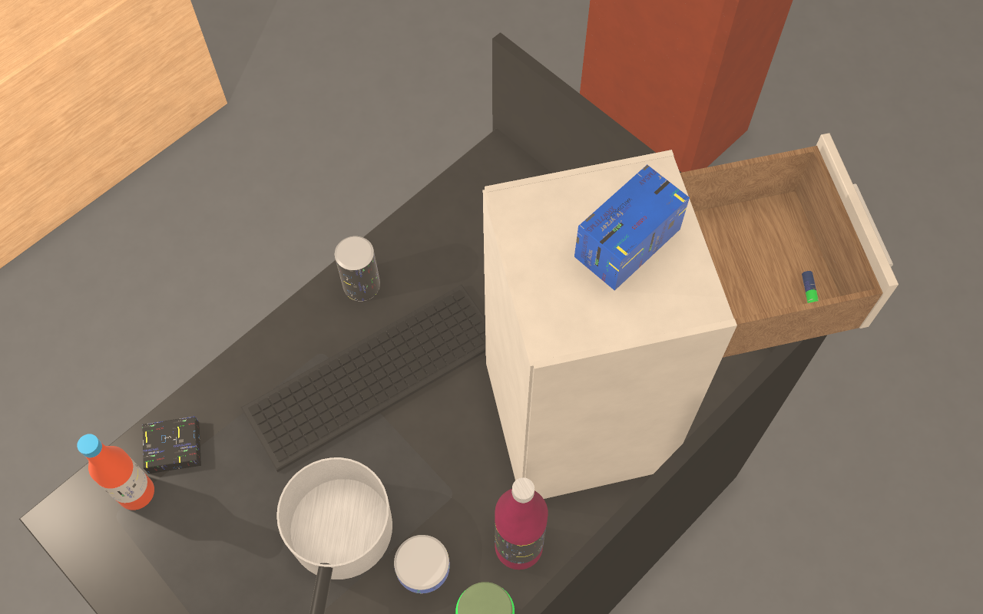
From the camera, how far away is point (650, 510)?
149.7cm

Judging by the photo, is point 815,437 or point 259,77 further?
point 259,77

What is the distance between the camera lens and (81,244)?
2661 millimetres

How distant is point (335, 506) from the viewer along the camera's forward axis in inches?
68.19

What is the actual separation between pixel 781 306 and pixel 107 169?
185.7cm

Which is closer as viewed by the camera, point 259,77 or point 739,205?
point 739,205

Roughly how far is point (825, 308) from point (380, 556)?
2.579 ft

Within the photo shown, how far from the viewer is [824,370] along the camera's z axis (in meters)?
2.502

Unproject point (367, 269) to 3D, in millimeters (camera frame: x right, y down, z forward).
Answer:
(-209, -63, 1815)

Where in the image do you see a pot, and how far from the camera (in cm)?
(335,521), 172.1 cm

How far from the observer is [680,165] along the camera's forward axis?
2680 mm

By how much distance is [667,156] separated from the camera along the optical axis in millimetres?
1389

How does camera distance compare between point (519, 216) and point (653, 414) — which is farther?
point (653, 414)

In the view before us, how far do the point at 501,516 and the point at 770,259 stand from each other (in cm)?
51.6

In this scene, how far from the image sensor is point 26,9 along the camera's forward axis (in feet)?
7.704

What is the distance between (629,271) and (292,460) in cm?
73.8

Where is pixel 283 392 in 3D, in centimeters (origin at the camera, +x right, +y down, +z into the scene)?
(-34.9, 14.4, 180.8)

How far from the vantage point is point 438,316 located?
6.140ft
